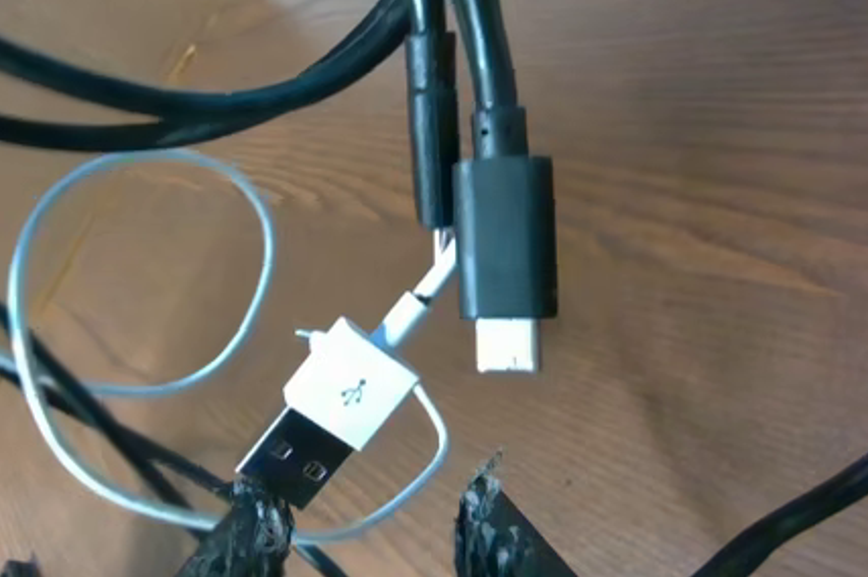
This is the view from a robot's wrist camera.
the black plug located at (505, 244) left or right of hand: right
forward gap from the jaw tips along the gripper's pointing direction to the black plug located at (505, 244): 2.6cm
